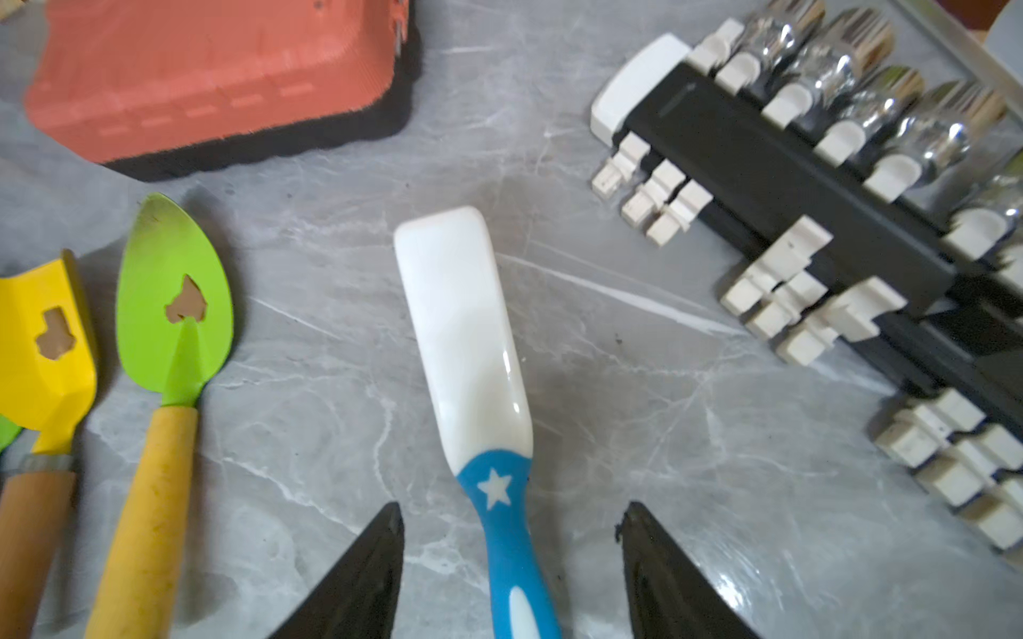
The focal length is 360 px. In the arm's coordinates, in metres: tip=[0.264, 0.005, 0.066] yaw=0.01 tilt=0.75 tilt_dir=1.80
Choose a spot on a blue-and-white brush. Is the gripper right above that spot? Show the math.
Blue-and-white brush: at (465, 332)
Spot straight below the gripper: (529, 498)
Gap right in the picture: about -0.020 m
Gap up in the picture: about 0.053 m
Picture right, in the arm's axes = (cos(yaw), sin(yaw)) = (cos(0.01), sin(0.01)) = (1.000, 0.010)
Picture up, in the arm's axes = (-sin(yaw), cos(yaw)) = (-0.010, 1.000)
Move = gap right * picture right + gap up * picture up = -0.020 * (1.000, 0.010) + 0.053 * (-0.010, 1.000) = (-0.021, 0.053) m
Goal = tip + move = (0.264, 0.005) + (-0.021, 0.053) = (0.243, 0.058) m
Distance to move = sqrt((-0.021)^2 + 0.053^2) = 0.057 m
Lined up (within 0.02 m)? 0.057 >= 0.02, so no
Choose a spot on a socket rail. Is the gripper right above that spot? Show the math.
Socket rail: at (774, 160)
Spot straight below the gripper: (529, 498)
Gap right in the picture: about 0.100 m
Gap up in the picture: about 0.120 m
Picture right, in the arm's axes = (cos(yaw), sin(yaw)) = (cos(0.01), sin(0.01)) = (1.000, 0.010)
Picture up, in the arm's axes = (-sin(yaw), cos(yaw)) = (-0.010, 1.000)
Move = gap right * picture right + gap up * picture up = 0.100 * (1.000, 0.010) + 0.120 * (-0.010, 1.000) = (0.099, 0.121) m
Goal = tip + move = (0.264, 0.005) + (0.099, 0.121) = (0.363, 0.126) m
Distance to move = sqrt(0.099^2 + 0.121^2) = 0.156 m
Lined up (within 0.02 m)? 0.156 >= 0.02, so no
